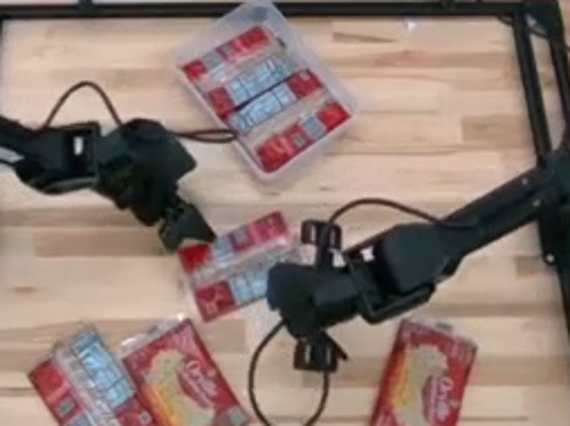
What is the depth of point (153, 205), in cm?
94.8
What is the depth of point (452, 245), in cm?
71.0
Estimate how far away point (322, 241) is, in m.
0.89
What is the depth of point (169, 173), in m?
0.95
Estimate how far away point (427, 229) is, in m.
0.72
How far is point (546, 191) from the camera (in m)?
0.66
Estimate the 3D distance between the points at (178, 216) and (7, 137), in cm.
23.4
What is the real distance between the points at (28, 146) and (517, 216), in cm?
52.7
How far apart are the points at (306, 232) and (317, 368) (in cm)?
16.1
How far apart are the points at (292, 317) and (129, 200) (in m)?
0.28
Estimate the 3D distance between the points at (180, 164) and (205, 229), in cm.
10.1
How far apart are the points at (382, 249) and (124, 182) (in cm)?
35.1
